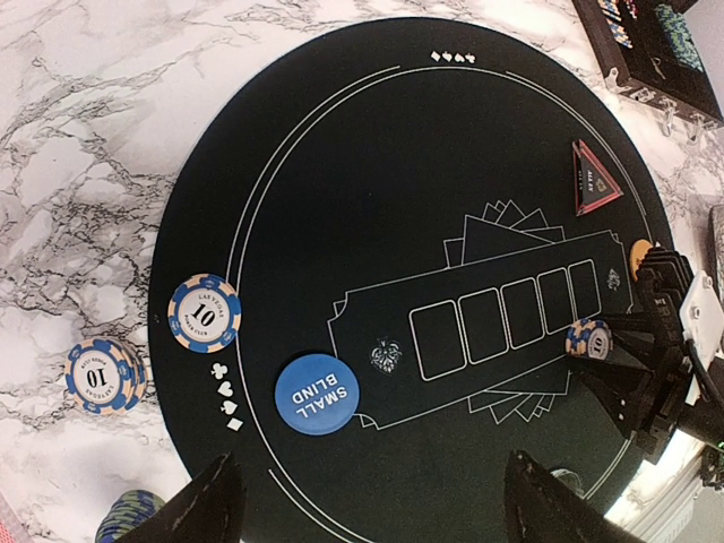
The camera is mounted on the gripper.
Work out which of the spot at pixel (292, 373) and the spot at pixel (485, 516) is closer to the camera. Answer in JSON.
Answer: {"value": "spot at pixel (292, 373)"}
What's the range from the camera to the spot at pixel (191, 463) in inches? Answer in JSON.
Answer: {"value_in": 7.5}
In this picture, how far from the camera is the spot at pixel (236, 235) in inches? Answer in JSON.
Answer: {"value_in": 8.2}
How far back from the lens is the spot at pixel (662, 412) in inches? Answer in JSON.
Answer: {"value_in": 6.9}
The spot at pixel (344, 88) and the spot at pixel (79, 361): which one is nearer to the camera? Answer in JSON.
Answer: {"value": "spot at pixel (79, 361)"}
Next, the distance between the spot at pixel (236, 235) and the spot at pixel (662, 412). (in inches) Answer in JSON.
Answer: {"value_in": 10.9}
